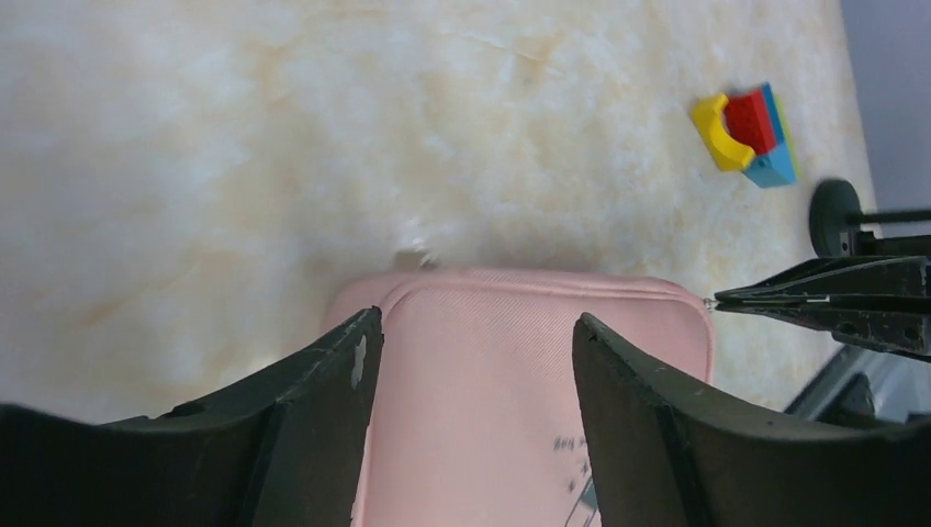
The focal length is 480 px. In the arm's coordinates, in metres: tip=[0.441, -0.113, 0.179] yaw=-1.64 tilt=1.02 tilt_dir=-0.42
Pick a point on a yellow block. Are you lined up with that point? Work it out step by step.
Yellow block: pixel (731, 154)
Going straight down, the gripper lands at: (396, 315)
Offset right in the picture ≈ 0.382 m
Offset up in the picture ≈ 0.149 m
Picture right, in the arm's axes = (cos(yaw), sin(yaw)) = (cos(-1.64), sin(-1.64)) = (-0.069, -0.998)
Picture up, in the arm's axes = (-sin(yaw), cos(yaw)) = (0.998, -0.069)
Move = offset right × picture right + offset up × picture up = 0.382 × (-0.069, -0.998) + 0.149 × (0.998, -0.069) = (0.122, -0.392) m
Goal = tip + move = (0.441, -0.113) + (0.122, -0.392) = (0.563, -0.505) m
Distance to move = √(0.122² + (-0.392)²) = 0.411 m
Lined up (within 0.02 m)? 0.411 ≥ 0.02, so no
